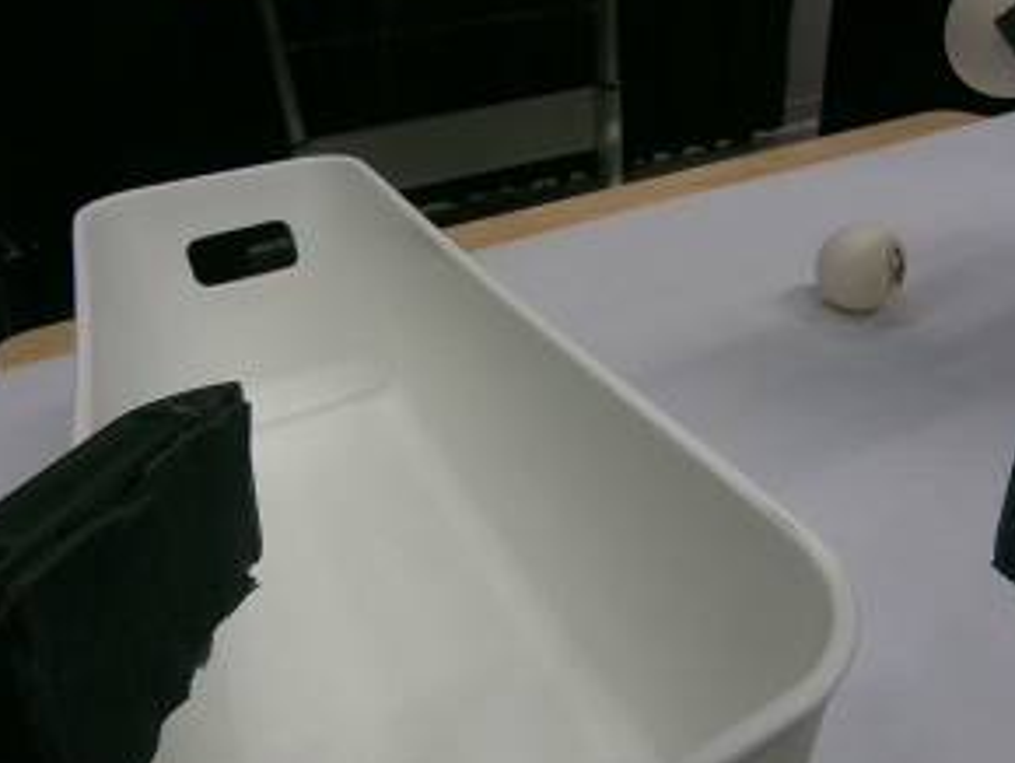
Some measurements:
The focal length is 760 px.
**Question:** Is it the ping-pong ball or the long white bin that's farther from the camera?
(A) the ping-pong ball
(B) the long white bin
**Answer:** (A)

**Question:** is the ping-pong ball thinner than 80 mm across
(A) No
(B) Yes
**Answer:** (B)

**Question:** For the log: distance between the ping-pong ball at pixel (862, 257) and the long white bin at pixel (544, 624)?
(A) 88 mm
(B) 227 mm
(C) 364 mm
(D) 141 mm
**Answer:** (B)

